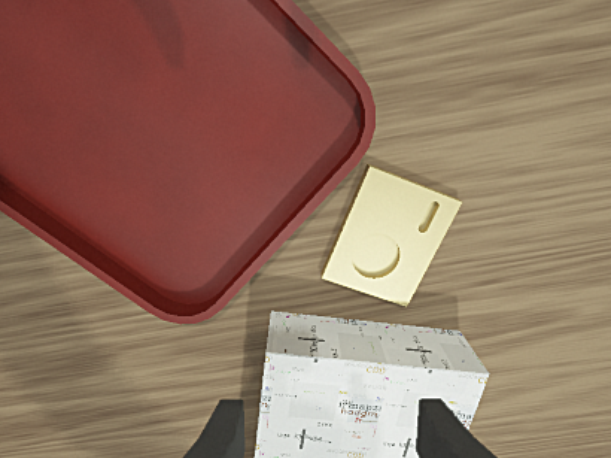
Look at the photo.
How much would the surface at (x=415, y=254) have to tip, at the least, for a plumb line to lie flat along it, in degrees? 90 degrees
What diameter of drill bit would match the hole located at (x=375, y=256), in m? 0.033 m
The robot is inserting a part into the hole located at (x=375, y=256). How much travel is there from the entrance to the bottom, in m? 0.005 m
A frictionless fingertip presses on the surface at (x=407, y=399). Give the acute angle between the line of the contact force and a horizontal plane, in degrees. 90 degrees
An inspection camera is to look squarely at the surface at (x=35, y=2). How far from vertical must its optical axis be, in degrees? 0 degrees
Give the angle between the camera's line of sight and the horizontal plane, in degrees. 72 degrees
